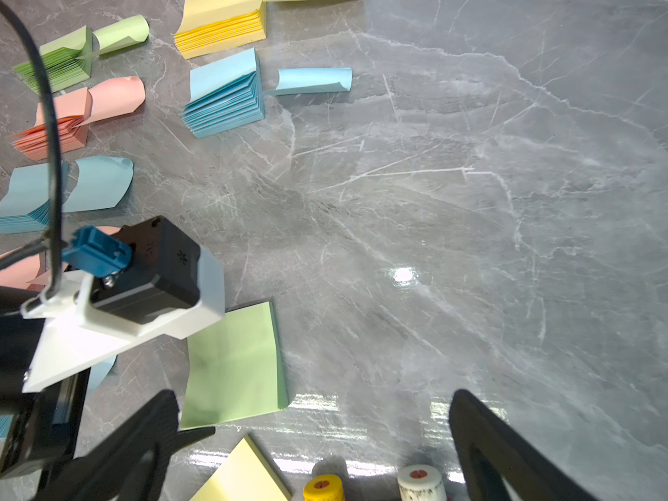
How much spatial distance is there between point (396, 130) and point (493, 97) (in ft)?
0.275

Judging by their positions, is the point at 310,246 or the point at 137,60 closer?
the point at 310,246

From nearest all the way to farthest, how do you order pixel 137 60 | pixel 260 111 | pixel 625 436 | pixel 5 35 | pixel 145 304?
pixel 145 304
pixel 625 436
pixel 260 111
pixel 137 60
pixel 5 35

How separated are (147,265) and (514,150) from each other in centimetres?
26.7

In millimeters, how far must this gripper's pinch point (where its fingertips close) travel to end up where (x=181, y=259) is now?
77

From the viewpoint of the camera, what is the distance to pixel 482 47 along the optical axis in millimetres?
260

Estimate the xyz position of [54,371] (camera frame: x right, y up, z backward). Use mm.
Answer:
(-128, -52, -120)

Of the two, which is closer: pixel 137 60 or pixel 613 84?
pixel 613 84

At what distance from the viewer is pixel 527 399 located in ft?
0.655

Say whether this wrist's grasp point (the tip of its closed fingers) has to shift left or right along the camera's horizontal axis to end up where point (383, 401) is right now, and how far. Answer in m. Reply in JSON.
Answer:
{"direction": "right", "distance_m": 0.042}

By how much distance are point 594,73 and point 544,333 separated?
20.0cm

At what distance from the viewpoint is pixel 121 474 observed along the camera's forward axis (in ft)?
0.220

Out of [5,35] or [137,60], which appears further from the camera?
[5,35]

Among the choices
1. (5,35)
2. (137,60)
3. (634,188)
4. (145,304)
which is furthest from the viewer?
(5,35)

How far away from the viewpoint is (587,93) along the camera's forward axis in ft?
0.779

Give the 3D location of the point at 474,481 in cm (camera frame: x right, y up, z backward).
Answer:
(4.1, -6.3, -8.7)

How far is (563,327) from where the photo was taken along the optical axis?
0.205m

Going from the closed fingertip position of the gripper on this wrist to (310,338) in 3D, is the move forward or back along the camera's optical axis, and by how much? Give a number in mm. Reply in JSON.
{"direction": "forward", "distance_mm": 132}

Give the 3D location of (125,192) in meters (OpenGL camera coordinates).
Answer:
(-0.226, 0.058, -0.287)

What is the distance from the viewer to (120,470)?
0.066 metres

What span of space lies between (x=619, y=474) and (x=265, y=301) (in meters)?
0.253

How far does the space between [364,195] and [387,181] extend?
0.074ft

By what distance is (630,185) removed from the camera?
0.717 feet

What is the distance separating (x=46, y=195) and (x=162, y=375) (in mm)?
241

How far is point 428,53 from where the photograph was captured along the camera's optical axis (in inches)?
10.52

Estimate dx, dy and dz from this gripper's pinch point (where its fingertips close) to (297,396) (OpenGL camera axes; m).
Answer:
(-0.023, -0.058, -0.125)

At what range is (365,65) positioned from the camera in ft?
0.904
